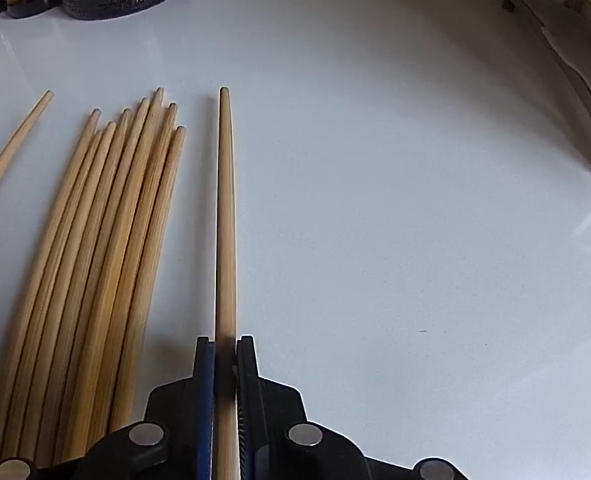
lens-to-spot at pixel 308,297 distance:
15.1 centimeters
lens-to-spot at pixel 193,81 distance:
21.5 centimeters
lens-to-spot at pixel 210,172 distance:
17.9 centimeters
